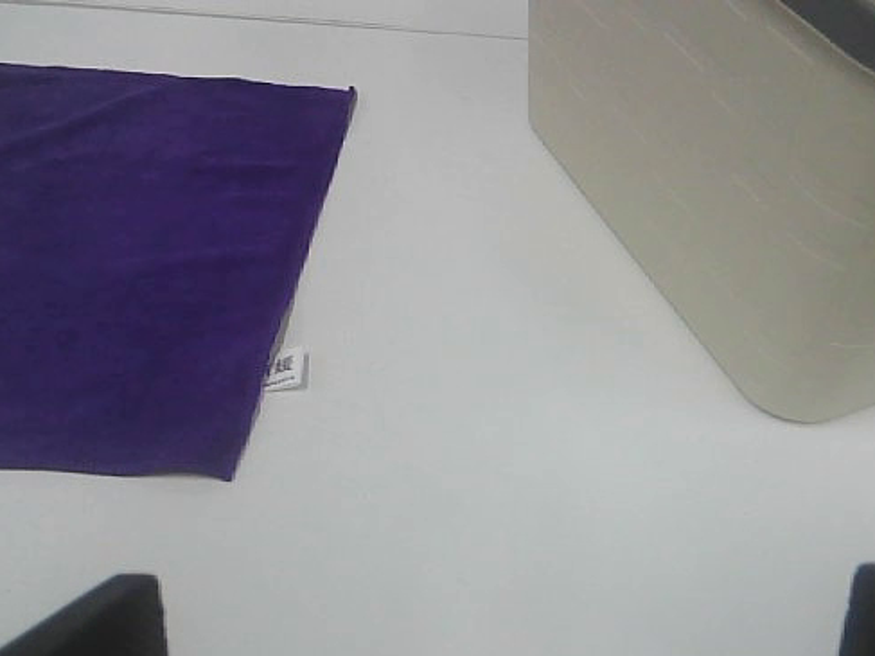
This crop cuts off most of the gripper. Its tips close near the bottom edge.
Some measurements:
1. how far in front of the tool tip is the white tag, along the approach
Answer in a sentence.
In the gripper's forward direction, the gap from the tips to the white tag measures 0.338m.
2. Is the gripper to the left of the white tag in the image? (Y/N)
N.
